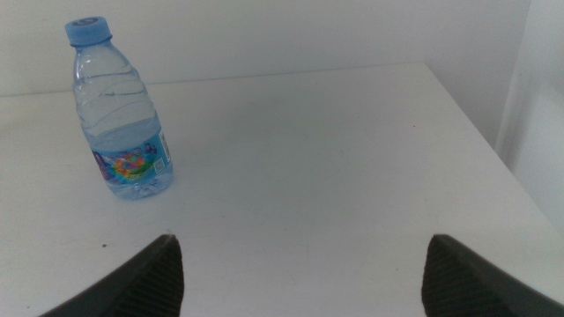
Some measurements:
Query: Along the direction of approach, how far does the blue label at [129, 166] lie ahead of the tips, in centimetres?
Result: 23.1cm
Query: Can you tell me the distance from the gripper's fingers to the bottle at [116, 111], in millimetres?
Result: 268mm
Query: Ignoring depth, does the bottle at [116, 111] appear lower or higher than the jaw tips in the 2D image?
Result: Higher
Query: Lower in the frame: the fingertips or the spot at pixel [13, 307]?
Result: The spot at pixel [13, 307]
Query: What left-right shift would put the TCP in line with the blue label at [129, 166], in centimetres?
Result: Left by 14.2cm
